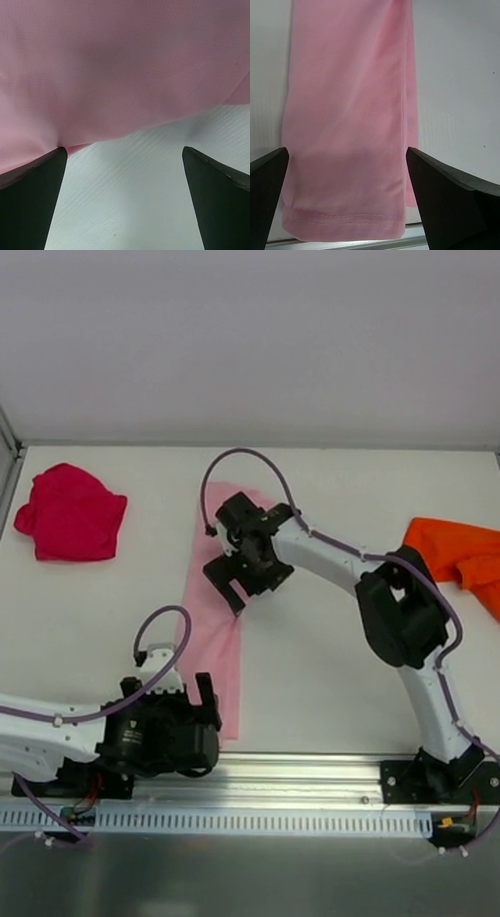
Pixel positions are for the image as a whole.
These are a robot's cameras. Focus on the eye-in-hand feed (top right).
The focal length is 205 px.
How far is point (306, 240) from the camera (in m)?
0.152
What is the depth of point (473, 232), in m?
0.071
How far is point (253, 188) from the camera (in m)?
0.099
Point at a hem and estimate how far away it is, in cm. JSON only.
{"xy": [347, 221], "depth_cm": 16.4}
